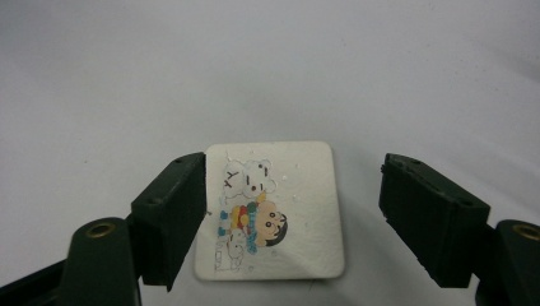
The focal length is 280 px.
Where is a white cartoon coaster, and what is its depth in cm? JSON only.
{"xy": [269, 236], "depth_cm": 10.9}
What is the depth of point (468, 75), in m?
0.146
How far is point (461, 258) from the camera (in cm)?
6.4
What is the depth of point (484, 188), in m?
0.121
